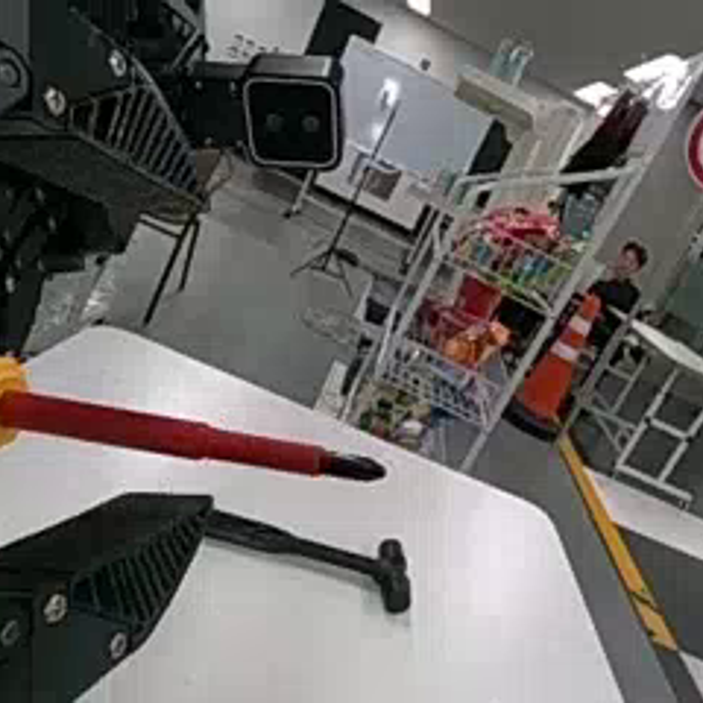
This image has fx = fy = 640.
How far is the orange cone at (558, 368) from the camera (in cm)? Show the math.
Actual size ≈ 82.8 cm
Endpoints: (526, 432), (595, 296)
Size in pixels = sqrt((595 - 526)^2 + (432 - 296)^2) = 153 px
Distance = focal length * actual size / size in pixels = 640 * 82.8 / 153 = 346.4 cm
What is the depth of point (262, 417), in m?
0.699
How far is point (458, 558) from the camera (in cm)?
62.5
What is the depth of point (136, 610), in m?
0.143
